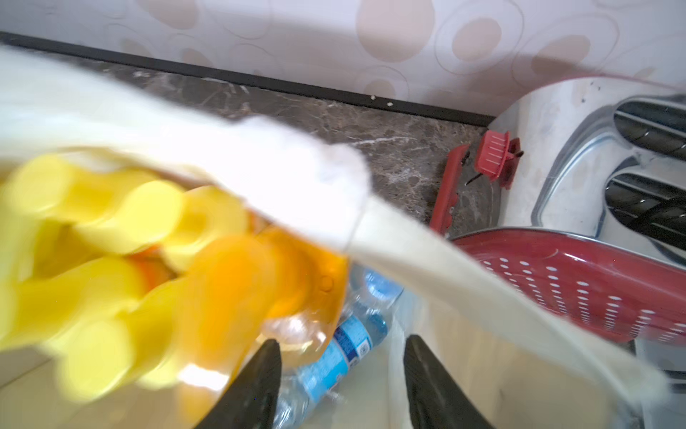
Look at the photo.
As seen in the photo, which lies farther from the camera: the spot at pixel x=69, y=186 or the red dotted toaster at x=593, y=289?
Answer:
The red dotted toaster at x=593, y=289
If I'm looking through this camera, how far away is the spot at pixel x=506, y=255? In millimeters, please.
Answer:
202mm
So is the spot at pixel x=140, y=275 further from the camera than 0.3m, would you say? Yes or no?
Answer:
No
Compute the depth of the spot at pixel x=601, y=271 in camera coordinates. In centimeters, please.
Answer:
16.6cm
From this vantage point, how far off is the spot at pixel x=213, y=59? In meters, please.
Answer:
0.428m
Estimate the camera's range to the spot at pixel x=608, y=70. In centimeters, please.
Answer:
32.2cm
